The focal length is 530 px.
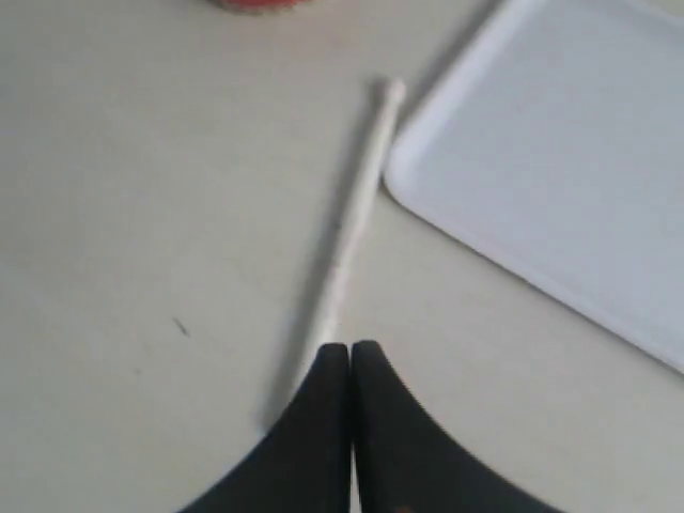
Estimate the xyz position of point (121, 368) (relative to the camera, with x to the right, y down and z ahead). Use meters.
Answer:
(-0.122, 0.074, 0.295)

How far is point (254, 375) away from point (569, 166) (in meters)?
0.22

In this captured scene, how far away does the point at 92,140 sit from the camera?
340 mm

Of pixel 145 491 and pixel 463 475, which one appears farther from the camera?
pixel 145 491

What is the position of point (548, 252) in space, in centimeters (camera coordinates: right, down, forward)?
(11.7, 1.0, 29.8)

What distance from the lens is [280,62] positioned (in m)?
0.35

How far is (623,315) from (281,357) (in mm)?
187

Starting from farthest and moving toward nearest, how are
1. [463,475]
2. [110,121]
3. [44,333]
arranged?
1. [110,121]
2. [44,333]
3. [463,475]

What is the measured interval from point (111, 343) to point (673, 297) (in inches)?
12.22

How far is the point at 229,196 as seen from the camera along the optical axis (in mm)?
322

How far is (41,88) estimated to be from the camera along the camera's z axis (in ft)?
1.17

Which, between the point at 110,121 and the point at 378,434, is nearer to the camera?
the point at 378,434

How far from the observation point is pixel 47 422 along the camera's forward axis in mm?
289

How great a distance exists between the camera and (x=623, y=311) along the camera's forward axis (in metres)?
0.29

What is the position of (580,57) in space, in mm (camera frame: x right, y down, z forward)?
(151, -112, 334)

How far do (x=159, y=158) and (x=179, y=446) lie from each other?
0.559 ft

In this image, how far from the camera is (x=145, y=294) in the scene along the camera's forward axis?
30.6cm

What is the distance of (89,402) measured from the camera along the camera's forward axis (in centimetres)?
29.1

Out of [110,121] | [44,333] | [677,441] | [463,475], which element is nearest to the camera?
[463,475]

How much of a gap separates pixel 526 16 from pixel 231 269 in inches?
9.78

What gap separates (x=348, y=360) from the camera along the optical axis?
0.347ft

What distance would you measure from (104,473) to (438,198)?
23.7cm

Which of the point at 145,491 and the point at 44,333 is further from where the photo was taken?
the point at 44,333
